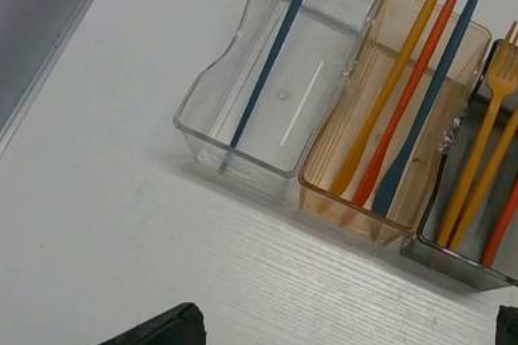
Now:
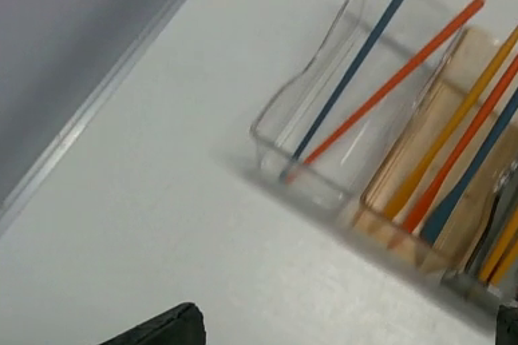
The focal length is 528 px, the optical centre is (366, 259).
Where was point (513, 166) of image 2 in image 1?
[455, 122]
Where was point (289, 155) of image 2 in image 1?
[226, 144]
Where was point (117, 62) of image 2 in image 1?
[29, 70]
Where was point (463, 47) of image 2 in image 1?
[388, 5]
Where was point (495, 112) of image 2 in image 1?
[430, 69]
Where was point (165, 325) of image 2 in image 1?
on the gripper
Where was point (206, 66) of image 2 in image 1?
[125, 62]
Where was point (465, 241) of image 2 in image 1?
[417, 206]
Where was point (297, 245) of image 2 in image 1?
[247, 234]
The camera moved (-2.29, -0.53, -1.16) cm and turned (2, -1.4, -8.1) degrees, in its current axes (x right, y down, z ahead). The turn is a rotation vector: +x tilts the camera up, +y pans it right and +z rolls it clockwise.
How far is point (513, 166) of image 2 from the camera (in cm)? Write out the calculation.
Match in image 1: (455, 122)
Lens distortion: small
With the camera's turn undone = (455, 122) rotated by (-2, 1.4, 8.1) degrees = (485, 156)
Shift in x = 485 - 513 = -28 px
Pixels from centre = 485 - 366 = 119 px
Depth = (focal length · move right - pixels from centre · move ahead) / shift = (528 · (-2.29) - 119 · (-1.16)) / (-28) = (-1209.12 - (-138.04)) / (-28) = -1071.08 / (-28) = 38.3 cm
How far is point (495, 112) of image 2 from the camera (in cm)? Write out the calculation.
Match in image 1: (430, 69)
Lens distortion: small
With the camera's turn undone = (430, 69) rotated by (-2, 1.4, 8.1) degrees = (467, 100)
Shift in x = 467 - 495 = -28 px
Pixels from centre = 467 - 366 = 101 px
Depth = (focal length · move right - pixels from centre · move ahead) / shift = (528 · (-2.29) - 101 · (-1.16)) / (-28) = (-1209.12 - (-117.16)) / (-28) = -1091.96 / (-28) = 39.0 cm
